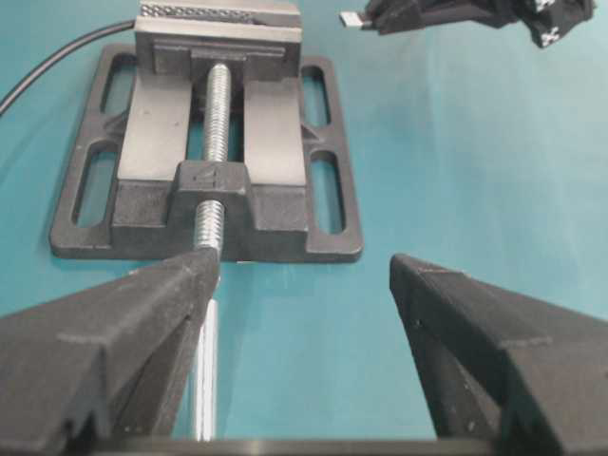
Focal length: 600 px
What depth does the camera see the surface at (594, 224) at?
A: 386 mm
B: 736 mm
A
Is it the surface at (459, 331) or the surface at (27, 351) that's farther from the camera?
A: the surface at (27, 351)
B: the surface at (459, 331)
B
What is the depth value of the surface at (374, 367)?
A: 305 mm
B: 643 mm
A
Which object lies further away from the lens, the surface at (121, 175) or the surface at (315, 151)?
A: the surface at (315, 151)
B: the surface at (121, 175)
A
